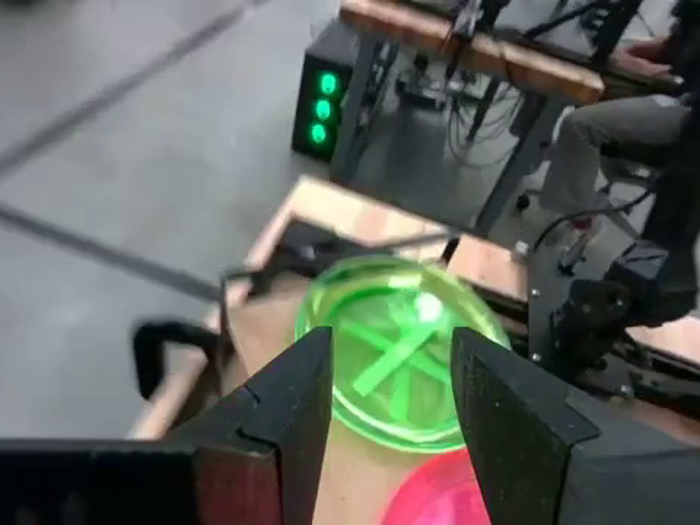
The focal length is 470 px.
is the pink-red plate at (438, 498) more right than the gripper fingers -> Yes
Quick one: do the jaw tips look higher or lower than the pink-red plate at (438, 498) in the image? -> Higher
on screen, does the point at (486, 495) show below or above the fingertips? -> Below
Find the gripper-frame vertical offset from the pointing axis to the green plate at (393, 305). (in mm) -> 91 millimetres down
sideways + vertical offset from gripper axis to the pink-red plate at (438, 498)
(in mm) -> 36 millimetres to the right; 157 millimetres down
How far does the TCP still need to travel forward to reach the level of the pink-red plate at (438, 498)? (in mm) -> 108 millimetres
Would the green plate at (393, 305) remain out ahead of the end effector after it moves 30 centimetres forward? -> No
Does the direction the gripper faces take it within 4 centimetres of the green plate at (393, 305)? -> No
